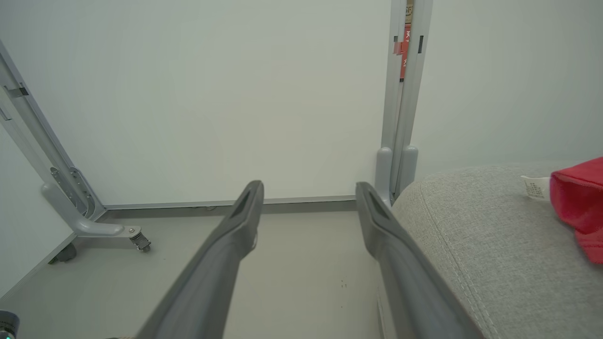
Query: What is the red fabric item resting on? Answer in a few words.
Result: A grey upholstered surface
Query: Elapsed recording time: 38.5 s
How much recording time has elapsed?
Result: The elapsed recording time is 38.5 seconds.
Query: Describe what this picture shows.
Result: Two dark gripper fingers reach into a view of white panels on a wheeled frame, a pale grey floor, and a grey upholstered surface with red fabric on it.
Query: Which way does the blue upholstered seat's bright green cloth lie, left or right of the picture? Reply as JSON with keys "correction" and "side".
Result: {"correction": "The upholstery is grey and the cloth is red, not blue and green.", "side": "right"}
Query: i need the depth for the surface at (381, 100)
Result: The depth is 56 centimetres.
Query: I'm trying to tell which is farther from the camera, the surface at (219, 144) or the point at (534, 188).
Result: the surface at (219, 144)
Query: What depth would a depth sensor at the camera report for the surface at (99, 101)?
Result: Roughly 60 centimetres from the viewpoint.
